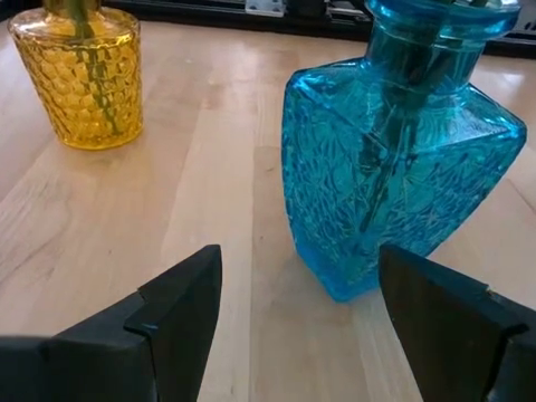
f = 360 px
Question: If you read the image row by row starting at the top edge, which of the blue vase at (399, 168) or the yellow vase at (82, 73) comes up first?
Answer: the yellow vase

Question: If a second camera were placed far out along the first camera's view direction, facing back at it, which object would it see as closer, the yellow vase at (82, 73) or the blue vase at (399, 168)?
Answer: the yellow vase

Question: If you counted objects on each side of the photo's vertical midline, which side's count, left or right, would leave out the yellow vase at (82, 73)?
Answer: right

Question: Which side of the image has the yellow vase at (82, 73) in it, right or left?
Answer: left

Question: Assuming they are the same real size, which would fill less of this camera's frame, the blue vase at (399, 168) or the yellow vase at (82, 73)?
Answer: the yellow vase

